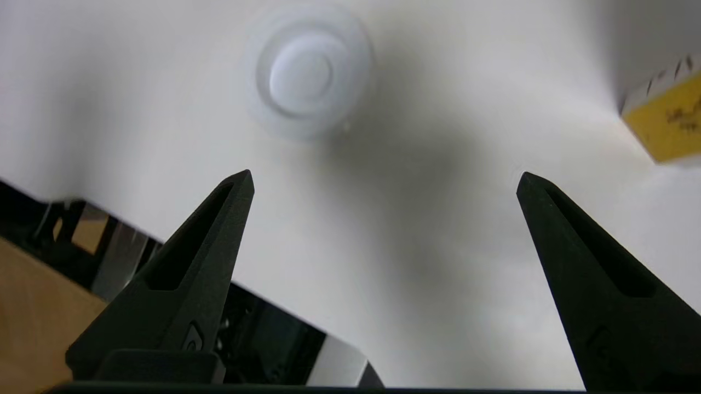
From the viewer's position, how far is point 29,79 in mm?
392

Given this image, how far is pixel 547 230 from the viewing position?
97 mm

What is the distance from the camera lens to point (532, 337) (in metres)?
0.245

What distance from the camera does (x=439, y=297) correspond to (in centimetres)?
26.3

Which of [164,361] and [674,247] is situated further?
[674,247]

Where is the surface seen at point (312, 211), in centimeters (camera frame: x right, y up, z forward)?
(-3.3, -1.0, 29.3)

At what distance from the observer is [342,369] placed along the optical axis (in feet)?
0.918

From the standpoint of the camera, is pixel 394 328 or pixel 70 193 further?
pixel 70 193

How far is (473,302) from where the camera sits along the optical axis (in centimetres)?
25.6

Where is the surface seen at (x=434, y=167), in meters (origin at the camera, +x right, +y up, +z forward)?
(0.061, 0.024, 0.270)

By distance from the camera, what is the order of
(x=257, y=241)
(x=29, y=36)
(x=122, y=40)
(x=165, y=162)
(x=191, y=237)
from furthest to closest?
(x=29, y=36) > (x=122, y=40) > (x=165, y=162) > (x=257, y=241) > (x=191, y=237)

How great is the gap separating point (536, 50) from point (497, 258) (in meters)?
0.154

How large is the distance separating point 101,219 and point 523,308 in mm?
490

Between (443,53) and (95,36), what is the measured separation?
1.182ft

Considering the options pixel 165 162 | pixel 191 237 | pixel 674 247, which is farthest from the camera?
pixel 165 162

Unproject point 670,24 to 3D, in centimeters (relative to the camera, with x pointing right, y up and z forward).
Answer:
(21.1, 11.7, 23.5)

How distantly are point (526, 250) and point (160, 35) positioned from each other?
1.258 feet

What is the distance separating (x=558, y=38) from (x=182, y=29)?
32.8 cm

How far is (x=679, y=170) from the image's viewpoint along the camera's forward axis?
22.8 centimetres

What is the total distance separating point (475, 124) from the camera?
26.4 centimetres

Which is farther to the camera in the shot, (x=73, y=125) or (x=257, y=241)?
(x=73, y=125)

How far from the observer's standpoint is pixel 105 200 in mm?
351

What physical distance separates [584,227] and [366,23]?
0.257 m
